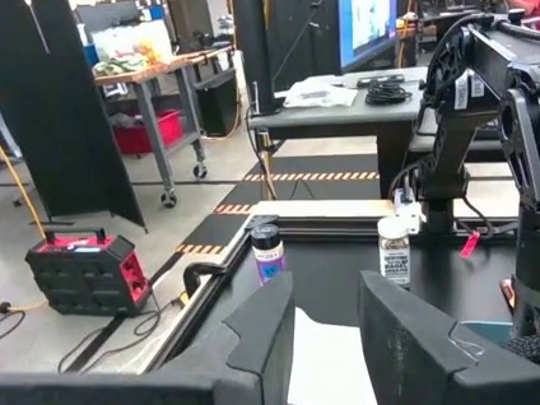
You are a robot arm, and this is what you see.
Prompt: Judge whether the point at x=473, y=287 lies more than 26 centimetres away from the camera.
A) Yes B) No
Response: A)

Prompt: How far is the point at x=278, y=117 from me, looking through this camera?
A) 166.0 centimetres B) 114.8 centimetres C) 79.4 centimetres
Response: B)

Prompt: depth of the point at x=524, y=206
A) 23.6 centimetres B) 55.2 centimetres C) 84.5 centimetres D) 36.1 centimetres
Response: A)

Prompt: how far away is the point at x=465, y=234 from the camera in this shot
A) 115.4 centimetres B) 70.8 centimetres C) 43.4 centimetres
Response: B)

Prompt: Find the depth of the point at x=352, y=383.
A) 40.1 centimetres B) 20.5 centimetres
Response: A)

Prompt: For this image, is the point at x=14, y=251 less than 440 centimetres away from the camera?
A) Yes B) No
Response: A)

